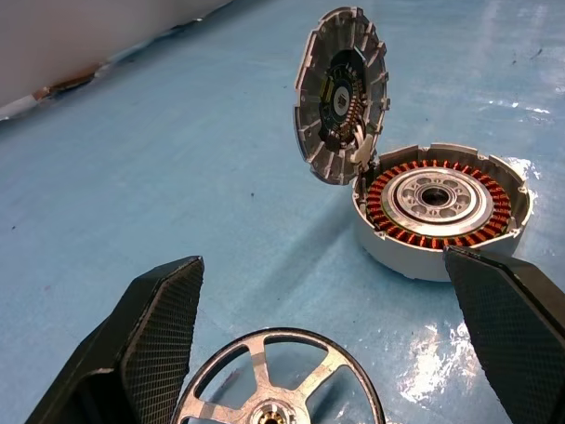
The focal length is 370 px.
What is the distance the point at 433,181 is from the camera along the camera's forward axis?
21.5 centimetres

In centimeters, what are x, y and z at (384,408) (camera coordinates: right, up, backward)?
(4.6, -8.8, -16.1)

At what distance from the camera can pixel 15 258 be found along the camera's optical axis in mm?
267

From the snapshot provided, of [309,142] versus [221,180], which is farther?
[221,180]

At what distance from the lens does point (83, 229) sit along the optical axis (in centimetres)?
28.1

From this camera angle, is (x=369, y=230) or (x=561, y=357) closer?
(x=561, y=357)

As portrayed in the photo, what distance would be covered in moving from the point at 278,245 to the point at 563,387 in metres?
0.186

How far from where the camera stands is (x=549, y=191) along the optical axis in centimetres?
23.6

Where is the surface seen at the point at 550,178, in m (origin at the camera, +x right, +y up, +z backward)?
(0.182, 0.022, -0.242)

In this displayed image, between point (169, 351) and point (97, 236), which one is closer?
point (169, 351)

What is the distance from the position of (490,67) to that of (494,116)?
0.099 metres

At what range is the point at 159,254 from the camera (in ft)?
0.817

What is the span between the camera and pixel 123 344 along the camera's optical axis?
65 millimetres

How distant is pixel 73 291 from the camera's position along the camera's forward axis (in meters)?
0.237

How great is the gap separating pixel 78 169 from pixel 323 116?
0.862 feet

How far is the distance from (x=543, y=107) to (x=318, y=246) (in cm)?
23.7

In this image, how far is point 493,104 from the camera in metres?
0.316
